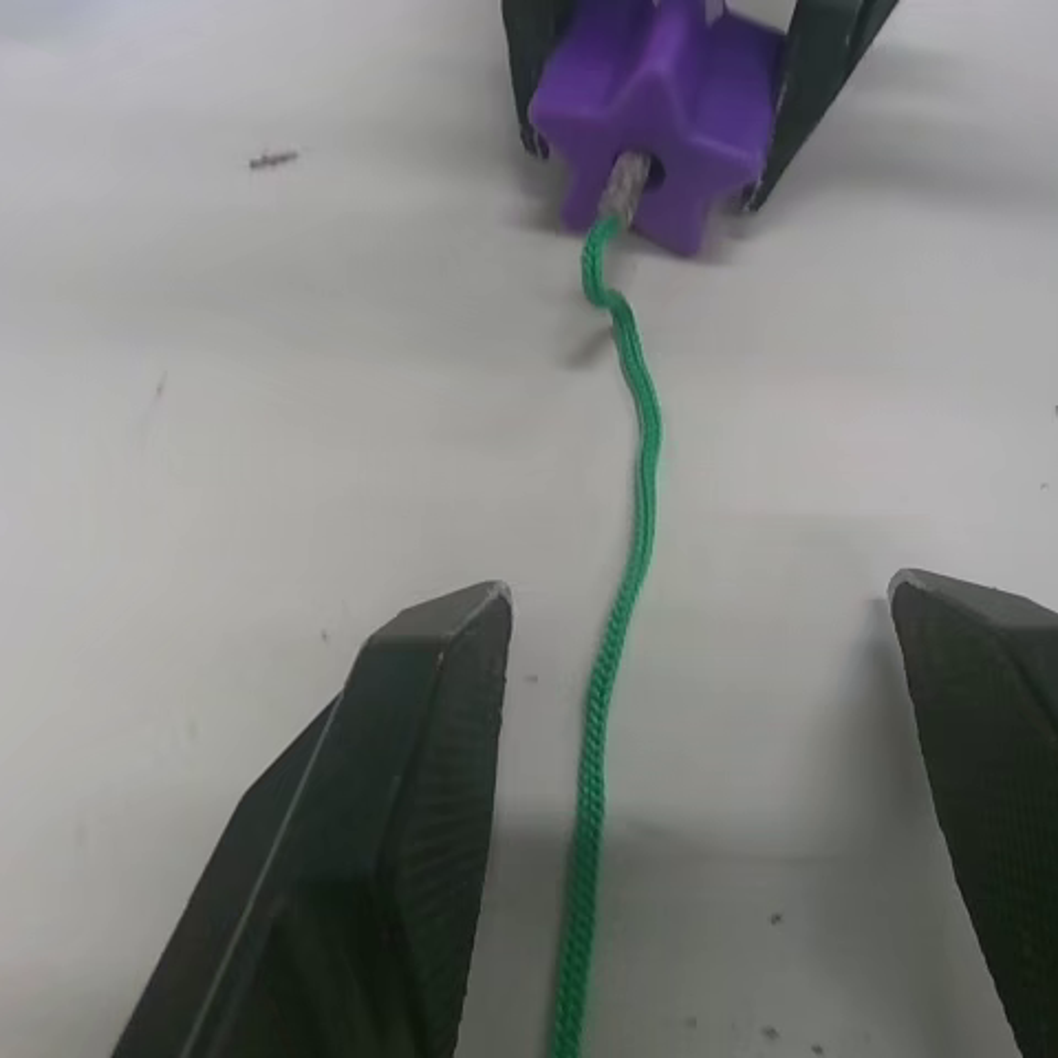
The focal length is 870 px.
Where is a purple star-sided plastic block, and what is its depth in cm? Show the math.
Location: (666, 82)
Endpoints: (536, 90), (767, 145)
Size in pixels = sqrt((767 - 536)**2 + (145 - 90)**2) = 237 px
True size ~ 3.1 cm
Distance from the camera = focal length * true size / size in pixels = 870 * 3.1 / 237 = 11.4 cm
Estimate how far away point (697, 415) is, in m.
0.118
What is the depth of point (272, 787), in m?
0.065
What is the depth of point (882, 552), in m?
0.109
